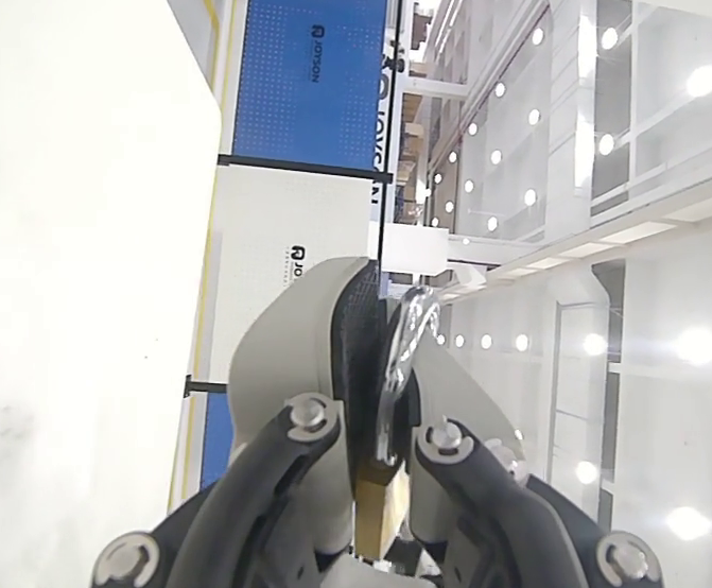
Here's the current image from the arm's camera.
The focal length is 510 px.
From the lens, the point at (480, 225) is about 10.84 m away.
The distance of the point at (663, 82) from the point at (600, 463) is about 6.37 m.
By my estimate, the point at (444, 26) is 10.16 m from the camera.
Ranking the point at (600, 463) and the point at (687, 287) by depth, the farther comes out as the point at (600, 463).
Comparing the point at (699, 364) and the point at (552, 115), the more distant object is the point at (552, 115).
The distance from the camera to the point at (663, 82) is 7.14 m.
The Euclidean distance from the point at (444, 26) to the point at (687, 287) measures 6.81 m.
